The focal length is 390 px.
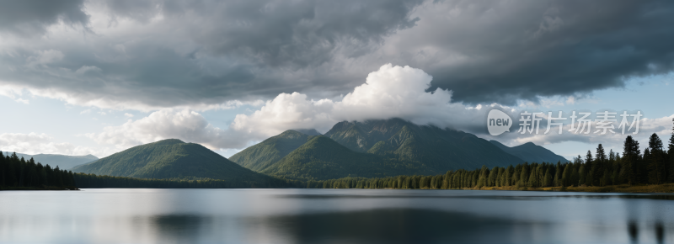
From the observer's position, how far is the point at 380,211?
61906mm

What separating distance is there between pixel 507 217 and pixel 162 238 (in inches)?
1632

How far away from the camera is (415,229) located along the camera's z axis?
38562 millimetres

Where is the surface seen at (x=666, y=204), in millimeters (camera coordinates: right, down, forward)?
(62752, 15628, 73562)

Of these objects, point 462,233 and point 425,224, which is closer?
point 462,233

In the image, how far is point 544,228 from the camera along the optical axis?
130 feet

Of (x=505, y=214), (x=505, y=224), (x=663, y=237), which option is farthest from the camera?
(x=505, y=214)

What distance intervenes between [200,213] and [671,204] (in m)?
83.5

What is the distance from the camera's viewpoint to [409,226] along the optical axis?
40688 mm

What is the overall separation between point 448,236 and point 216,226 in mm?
24091

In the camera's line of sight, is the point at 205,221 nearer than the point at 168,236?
No

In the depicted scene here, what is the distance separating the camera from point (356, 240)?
3152cm

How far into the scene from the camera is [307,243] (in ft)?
97.3

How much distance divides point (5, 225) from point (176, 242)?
2400cm

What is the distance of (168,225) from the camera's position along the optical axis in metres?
42.6

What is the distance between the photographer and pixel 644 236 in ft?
110

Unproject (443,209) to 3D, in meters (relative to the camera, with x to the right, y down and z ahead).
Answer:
(18.52, 15.15, 67.19)

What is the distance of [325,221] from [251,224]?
8.60m

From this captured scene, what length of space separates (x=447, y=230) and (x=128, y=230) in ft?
102

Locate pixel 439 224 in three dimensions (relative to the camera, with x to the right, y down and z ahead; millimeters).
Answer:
(11400, 11400, 43062)

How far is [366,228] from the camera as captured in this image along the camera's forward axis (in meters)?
39.3

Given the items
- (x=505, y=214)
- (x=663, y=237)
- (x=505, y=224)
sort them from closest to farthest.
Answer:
(x=663, y=237) < (x=505, y=224) < (x=505, y=214)

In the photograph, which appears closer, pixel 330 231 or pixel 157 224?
pixel 330 231
